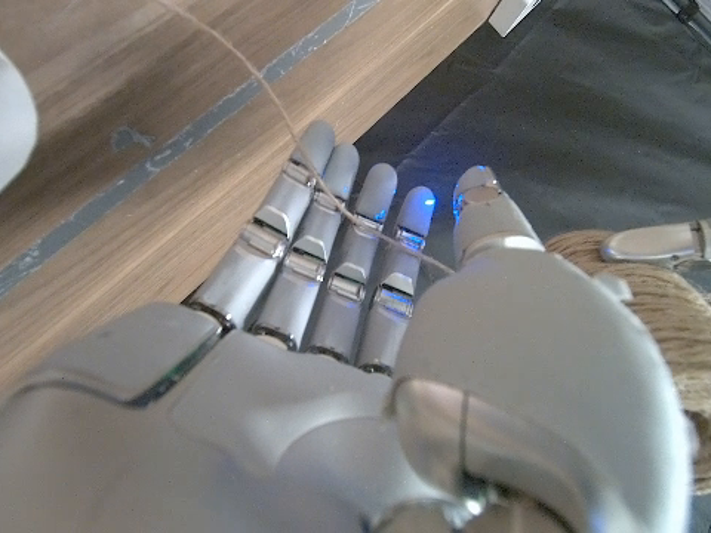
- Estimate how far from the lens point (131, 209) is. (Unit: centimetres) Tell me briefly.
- Roughly 21.5 centimetres.
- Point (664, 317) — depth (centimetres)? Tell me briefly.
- Close to 12.5 centimetres.
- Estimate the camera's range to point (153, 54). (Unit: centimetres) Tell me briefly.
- Point (153, 54) sits about 15.1 centimetres away.
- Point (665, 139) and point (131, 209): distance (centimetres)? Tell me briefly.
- ~92.7 centimetres
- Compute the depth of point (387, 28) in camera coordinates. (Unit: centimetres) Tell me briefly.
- It's about 33.3 centimetres away.
